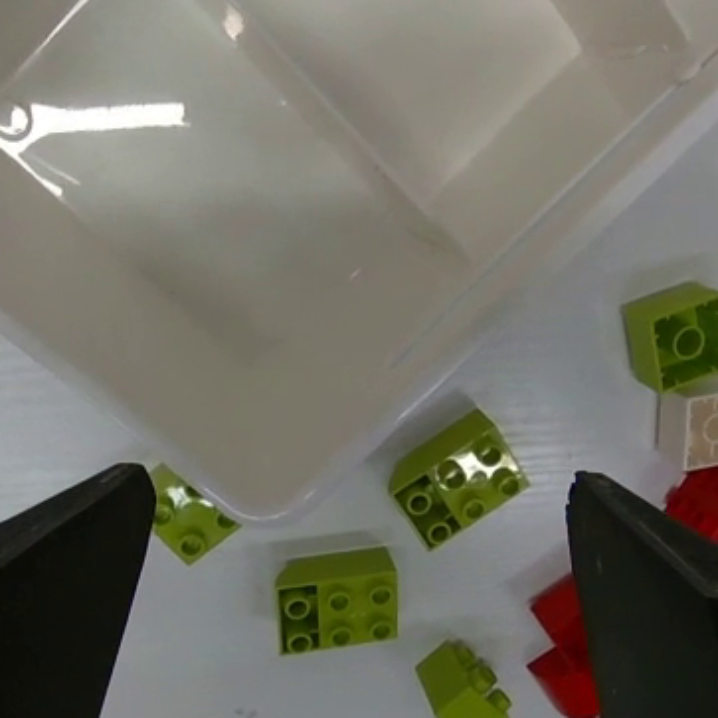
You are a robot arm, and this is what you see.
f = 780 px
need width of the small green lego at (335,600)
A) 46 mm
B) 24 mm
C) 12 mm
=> A)
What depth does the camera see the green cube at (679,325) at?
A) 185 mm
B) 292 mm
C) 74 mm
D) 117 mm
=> B)
